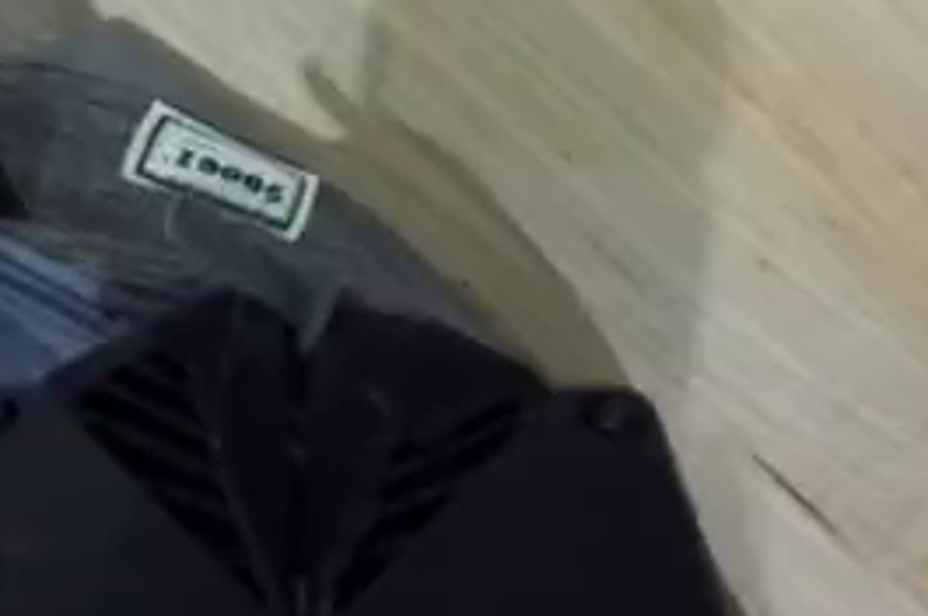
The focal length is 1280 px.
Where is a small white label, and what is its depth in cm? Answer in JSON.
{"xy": [218, 169], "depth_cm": 24.8}
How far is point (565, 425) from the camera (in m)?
0.16
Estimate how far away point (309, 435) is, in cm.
17.1
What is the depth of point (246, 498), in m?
0.16
